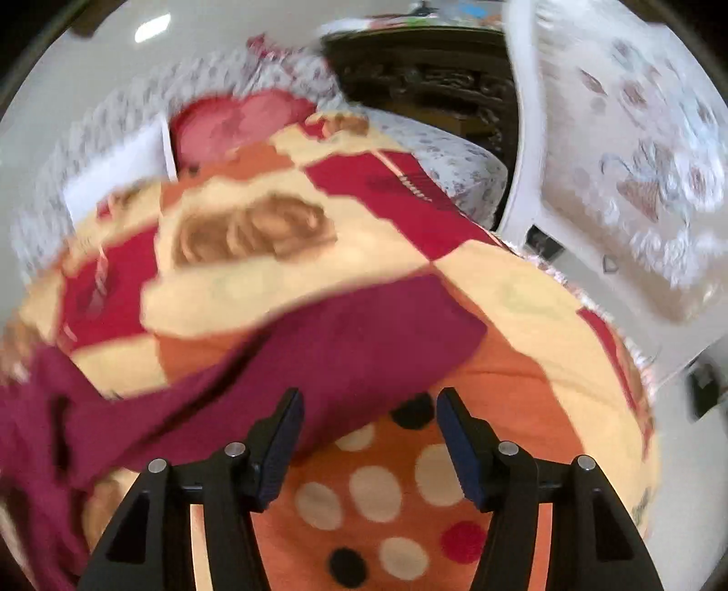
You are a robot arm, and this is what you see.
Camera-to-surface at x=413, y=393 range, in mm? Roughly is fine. The depth is 175 mm.
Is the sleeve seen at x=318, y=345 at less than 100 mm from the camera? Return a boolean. false
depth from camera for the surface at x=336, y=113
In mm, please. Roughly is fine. It's 500 mm away.
